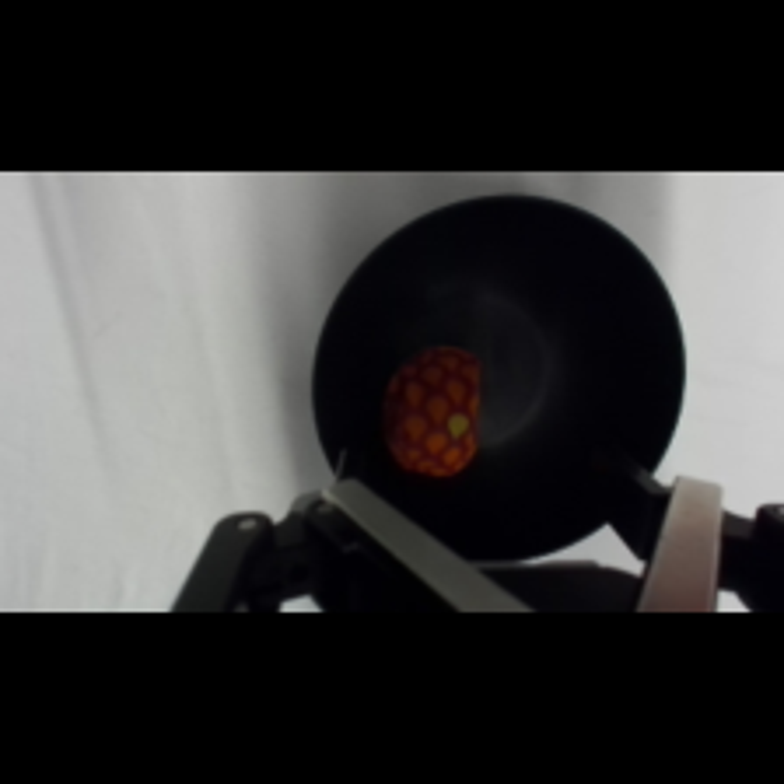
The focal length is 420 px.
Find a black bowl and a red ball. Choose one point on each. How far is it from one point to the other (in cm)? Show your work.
Black bowl: at (509, 376), depth ≈ 25.2 cm
Red ball: at (432, 414), depth ≈ 23.7 cm
Offset across the image ≈ 5.2 cm
Depth offset = 25.2 - 23.7 = 1.5 cm
Distance = sqrt(offset across the image^2 + depth offset^2) = sqrt(5.2^2 + 1.5^2) = 5.4 cm
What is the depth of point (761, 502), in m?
0.282
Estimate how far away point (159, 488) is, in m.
0.258
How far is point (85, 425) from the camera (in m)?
0.248
